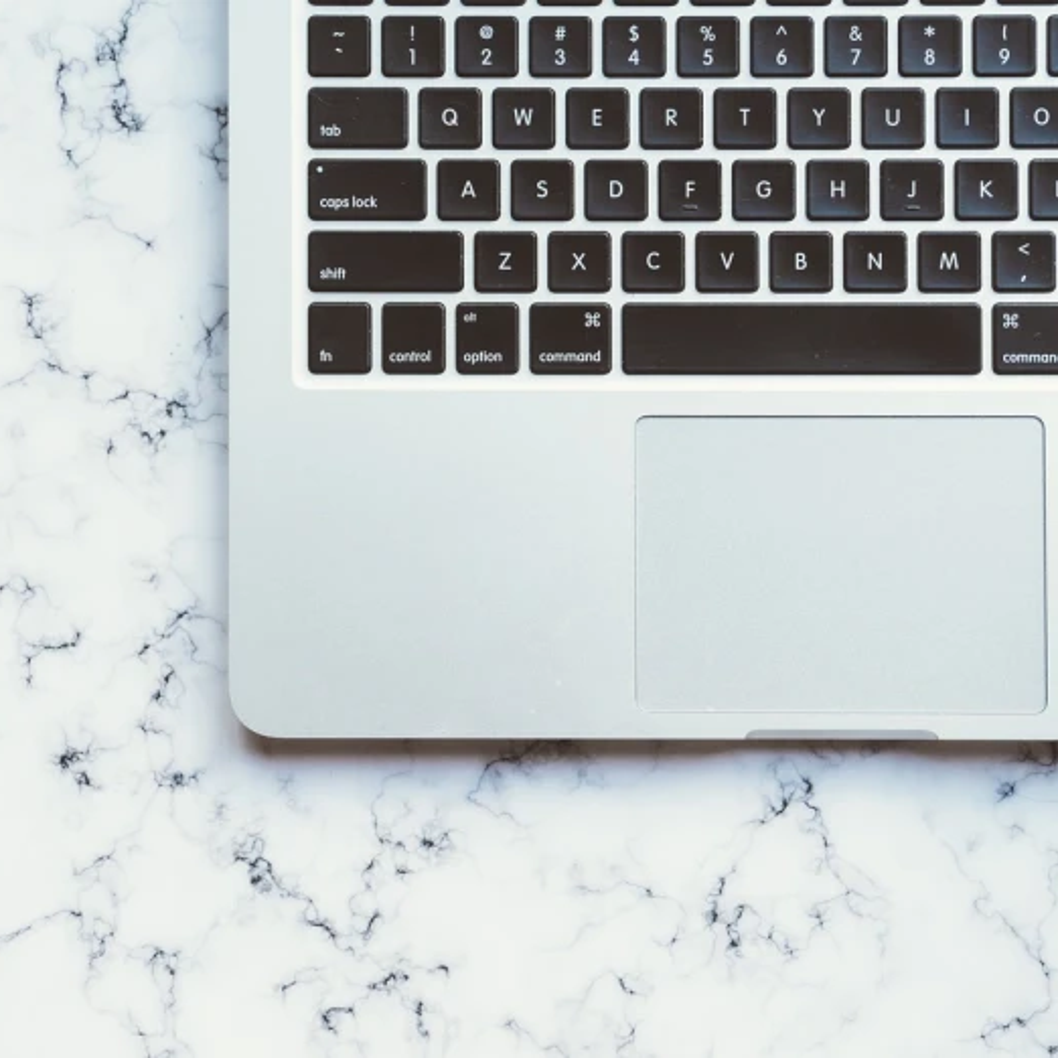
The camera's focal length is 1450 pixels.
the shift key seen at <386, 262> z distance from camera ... 0.372 m
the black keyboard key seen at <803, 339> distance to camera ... 0.372 m
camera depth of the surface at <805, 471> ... 0.376 m
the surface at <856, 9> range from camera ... 0.373 m
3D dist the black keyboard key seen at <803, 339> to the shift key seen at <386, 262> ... 0.109 m
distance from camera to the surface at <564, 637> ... 0.377 m
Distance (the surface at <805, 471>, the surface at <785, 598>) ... 0.034 m
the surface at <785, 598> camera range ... 0.376 m
